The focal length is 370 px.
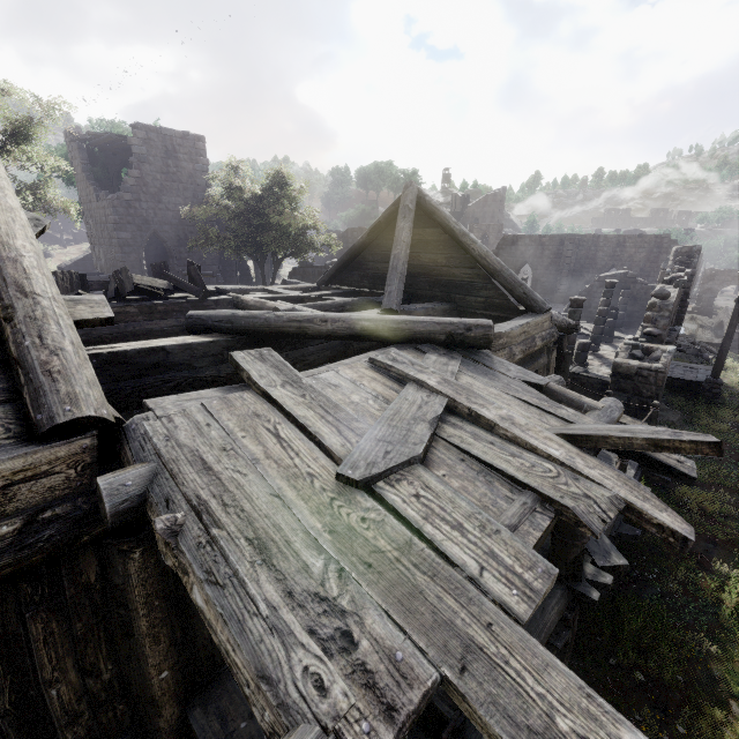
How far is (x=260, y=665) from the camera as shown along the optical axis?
1.64 meters

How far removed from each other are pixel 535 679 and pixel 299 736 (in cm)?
108

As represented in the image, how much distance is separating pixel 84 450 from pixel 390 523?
221 centimetres

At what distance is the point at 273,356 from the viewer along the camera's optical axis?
4.02 m

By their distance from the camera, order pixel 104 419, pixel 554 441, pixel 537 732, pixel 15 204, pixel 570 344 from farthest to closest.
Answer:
pixel 570 344 > pixel 15 204 > pixel 554 441 > pixel 104 419 > pixel 537 732

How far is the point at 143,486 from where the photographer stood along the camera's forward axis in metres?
2.44

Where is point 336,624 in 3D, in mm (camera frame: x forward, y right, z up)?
(1792, -160, -1235)

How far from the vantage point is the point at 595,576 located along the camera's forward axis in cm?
544

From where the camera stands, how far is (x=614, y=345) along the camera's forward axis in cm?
2303

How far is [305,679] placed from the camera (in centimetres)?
157

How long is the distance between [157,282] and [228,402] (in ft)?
23.2

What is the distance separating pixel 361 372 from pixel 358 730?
10.4 feet

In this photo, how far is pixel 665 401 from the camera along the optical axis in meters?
16.2

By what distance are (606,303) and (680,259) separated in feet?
19.7

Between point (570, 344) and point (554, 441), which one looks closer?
point (554, 441)

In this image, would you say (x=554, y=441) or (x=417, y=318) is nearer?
(x=554, y=441)

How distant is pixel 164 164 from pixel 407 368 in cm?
2516

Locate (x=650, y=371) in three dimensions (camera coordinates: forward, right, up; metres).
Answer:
(11.35, 8.64, -0.05)

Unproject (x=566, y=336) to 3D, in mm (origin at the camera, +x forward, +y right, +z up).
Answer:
(11086, 5907, 987)

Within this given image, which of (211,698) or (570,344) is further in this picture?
(570,344)

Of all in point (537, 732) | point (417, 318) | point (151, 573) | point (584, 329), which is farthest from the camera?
point (584, 329)

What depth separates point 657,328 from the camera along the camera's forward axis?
43.3 ft

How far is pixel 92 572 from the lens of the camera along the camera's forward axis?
2.84 metres
